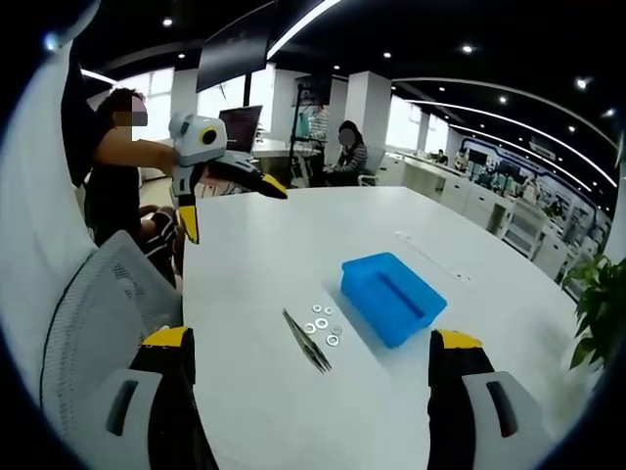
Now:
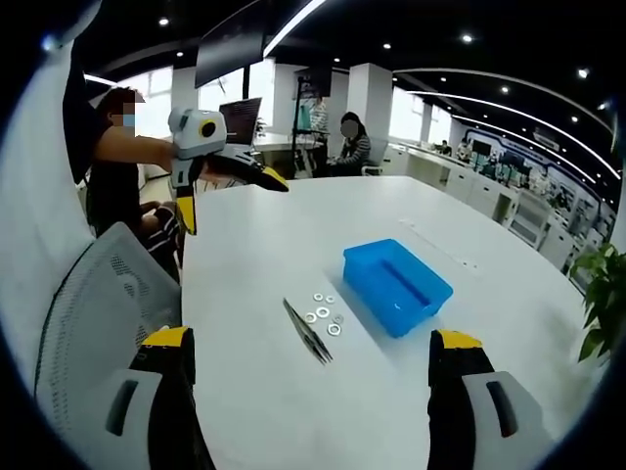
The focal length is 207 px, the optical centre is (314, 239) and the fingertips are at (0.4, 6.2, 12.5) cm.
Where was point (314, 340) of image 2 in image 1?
[313, 350]
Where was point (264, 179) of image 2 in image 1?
[264, 187]
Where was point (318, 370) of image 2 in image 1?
[317, 379]
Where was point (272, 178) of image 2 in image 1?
[272, 186]
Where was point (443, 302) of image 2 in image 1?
[437, 314]
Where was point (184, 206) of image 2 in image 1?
[186, 215]
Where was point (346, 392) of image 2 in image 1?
[345, 399]
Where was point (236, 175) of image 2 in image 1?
[236, 182]
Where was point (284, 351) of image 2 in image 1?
[284, 360]
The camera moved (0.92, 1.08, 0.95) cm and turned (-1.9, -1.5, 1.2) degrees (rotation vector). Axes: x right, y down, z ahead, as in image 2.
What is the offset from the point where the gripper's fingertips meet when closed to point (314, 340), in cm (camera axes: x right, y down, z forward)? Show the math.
Same point in image 1: (313, 350)
Lens distortion: small
Corrected for the turn = (313, 350) rotated by (1.9, 1.5, -1.2) degrees = (321, 341)
Shift in x = 321 − 314 = 7 px, too small to triangulate
Estimated depth ≈ 25.1 cm
Right of the camera ≈ 0.0 cm
Down from the camera ≈ 13.3 cm
Offset = (right, down, depth) − fingertips = (0.0, 13.3, 25.1) − (0.4, 6.2, 12.5) = (-0.4, 7.1, 12.6) cm
Between the fingers? no
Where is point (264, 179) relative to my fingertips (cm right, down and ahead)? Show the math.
Same point in image 1: (264, 187)
Lens distortion: small
Corrected for the turn = (264, 187) rotated by (1.9, 1.5, -1.2) degrees = (268, 181)
Shift in x = 268 − 264 = 4 px, too small to triangulate
Estimated depth ≈ 28.8 cm
Right of the camera ≈ -7.3 cm
Down from the camera ≈ -8.8 cm
Offset = (right, down, depth) − fingertips = (-7.3, -8.8, 28.8) − (0.4, 6.2, 12.5) = (-7.7, -15.0, 16.3) cm
Between the fingers? no
